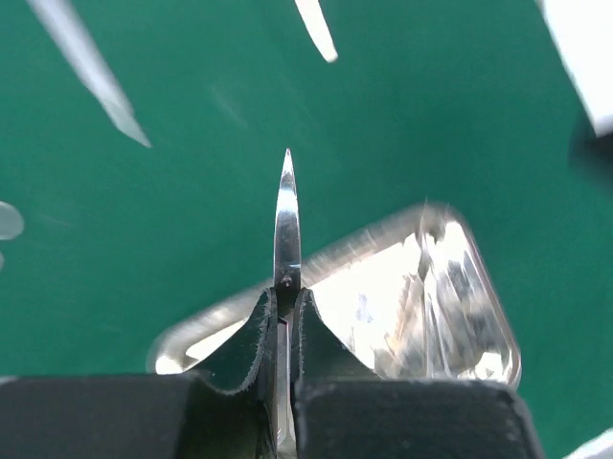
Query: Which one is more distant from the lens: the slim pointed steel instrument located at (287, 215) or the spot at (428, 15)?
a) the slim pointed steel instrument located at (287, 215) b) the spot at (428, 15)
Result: b) the spot at (428, 15)
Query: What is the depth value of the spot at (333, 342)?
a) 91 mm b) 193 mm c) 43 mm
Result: a) 91 mm
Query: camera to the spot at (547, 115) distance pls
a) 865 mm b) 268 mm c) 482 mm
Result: b) 268 mm
